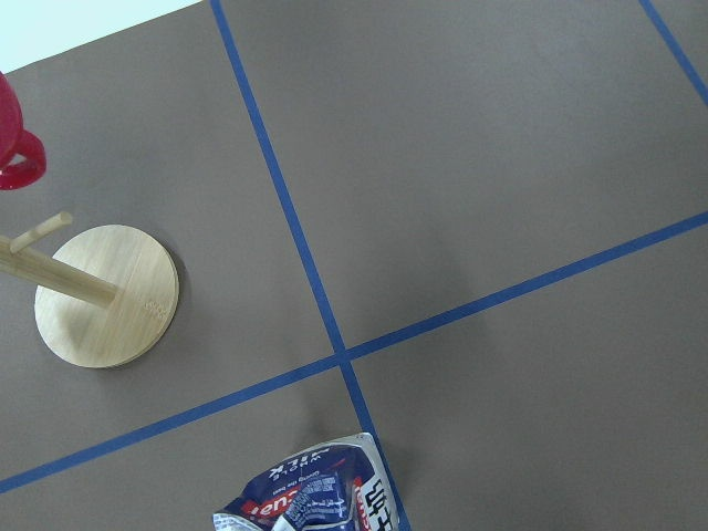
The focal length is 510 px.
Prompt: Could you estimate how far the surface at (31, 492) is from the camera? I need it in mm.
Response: Roughly 425 mm.

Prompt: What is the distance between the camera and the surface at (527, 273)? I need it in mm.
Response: Roughly 443 mm.

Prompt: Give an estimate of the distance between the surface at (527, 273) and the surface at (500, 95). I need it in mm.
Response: Roughly 175 mm.

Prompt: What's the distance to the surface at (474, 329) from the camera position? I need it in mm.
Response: Roughly 435 mm.

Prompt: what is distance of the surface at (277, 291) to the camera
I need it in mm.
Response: Roughly 454 mm.

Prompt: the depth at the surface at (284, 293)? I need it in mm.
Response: Roughly 453 mm.

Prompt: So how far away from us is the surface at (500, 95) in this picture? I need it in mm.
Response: Roughly 488 mm.

